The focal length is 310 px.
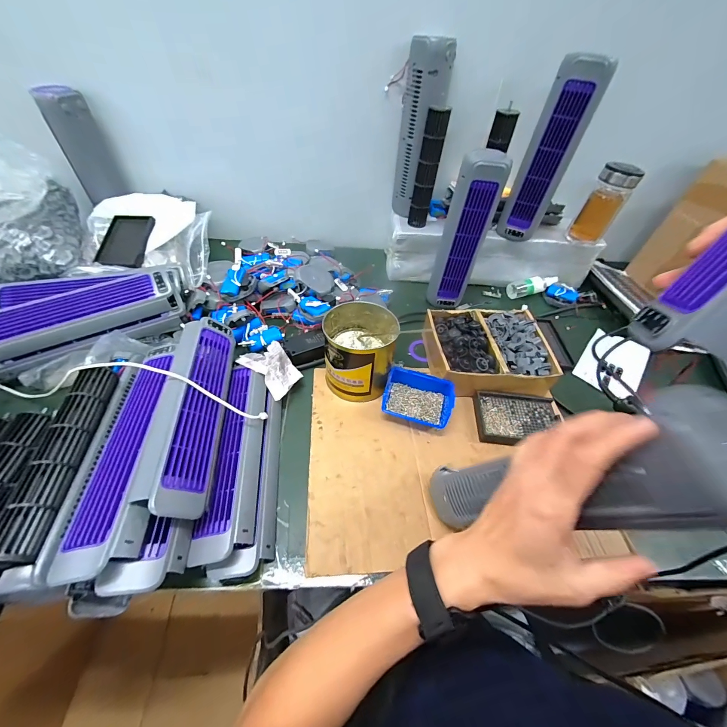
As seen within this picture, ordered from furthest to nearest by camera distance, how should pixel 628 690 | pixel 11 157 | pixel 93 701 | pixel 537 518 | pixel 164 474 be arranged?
pixel 93 701 → pixel 11 157 → pixel 628 690 → pixel 164 474 → pixel 537 518

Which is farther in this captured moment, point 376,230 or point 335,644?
point 376,230

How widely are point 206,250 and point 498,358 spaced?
623mm

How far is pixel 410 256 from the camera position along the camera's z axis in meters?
0.73

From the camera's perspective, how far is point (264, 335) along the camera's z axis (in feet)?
1.93

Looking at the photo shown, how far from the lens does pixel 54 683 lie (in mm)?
675

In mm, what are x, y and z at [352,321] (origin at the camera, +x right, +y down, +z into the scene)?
(-19, -75, 561)

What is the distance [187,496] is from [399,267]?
2.048 feet

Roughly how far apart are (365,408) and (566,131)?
61.0 centimetres

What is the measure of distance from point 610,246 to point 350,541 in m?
1.07

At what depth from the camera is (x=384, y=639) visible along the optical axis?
24.3 centimetres

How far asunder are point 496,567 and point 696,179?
3.060ft

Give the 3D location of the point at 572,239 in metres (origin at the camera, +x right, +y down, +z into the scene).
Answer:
(0.490, -0.289, 0.731)

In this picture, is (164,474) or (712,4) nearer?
(164,474)

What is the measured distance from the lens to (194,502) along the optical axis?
1.131ft

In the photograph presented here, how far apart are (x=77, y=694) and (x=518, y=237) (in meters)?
1.45

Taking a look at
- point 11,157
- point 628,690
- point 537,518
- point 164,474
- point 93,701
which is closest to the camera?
point 537,518

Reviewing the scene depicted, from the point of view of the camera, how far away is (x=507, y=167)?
1.684 ft

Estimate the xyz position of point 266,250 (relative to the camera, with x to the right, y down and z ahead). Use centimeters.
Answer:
(-24.9, -29.0, 80.3)

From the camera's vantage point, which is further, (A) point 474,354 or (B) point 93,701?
(B) point 93,701

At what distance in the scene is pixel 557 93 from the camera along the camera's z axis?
0.54 m

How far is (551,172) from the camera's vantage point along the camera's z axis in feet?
1.99

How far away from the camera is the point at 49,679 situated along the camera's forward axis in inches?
26.09
